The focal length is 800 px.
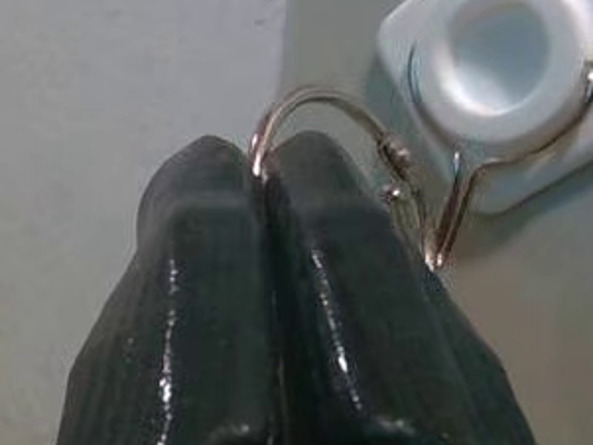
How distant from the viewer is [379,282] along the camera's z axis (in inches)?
2.69

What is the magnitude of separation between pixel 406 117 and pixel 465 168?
14mm

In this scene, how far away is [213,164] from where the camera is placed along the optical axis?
0.089m

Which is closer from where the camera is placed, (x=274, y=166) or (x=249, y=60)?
(x=274, y=166)

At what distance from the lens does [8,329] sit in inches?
9.17

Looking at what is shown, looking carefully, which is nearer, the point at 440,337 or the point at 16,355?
the point at 440,337

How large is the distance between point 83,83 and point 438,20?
11.1 cm

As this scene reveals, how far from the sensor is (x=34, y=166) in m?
0.218

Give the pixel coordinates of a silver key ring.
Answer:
(329, 111)

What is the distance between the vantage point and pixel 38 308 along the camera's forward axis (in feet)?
0.723

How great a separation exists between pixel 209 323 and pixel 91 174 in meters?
0.144

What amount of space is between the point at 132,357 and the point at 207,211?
0.055 ft

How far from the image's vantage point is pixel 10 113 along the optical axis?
22.6 centimetres

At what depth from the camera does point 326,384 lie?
0.206 ft

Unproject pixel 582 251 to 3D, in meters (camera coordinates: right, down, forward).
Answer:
(0.037, 0.003, 0.112)

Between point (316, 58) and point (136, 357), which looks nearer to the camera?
point (136, 357)

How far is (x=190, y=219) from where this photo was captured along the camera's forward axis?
72mm

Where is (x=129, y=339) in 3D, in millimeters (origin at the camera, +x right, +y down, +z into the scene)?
(-13, 9, 63)
